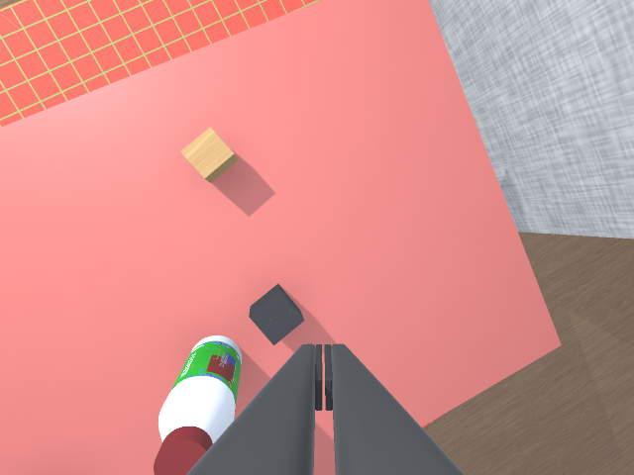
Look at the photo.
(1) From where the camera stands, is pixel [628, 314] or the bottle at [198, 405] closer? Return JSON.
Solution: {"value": "bottle at [198, 405]"}
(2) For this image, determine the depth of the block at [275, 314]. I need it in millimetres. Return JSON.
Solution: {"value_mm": 299}
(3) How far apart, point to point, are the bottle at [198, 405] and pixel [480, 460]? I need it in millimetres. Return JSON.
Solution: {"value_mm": 1562}
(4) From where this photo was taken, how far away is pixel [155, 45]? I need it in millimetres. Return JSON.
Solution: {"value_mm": 302}
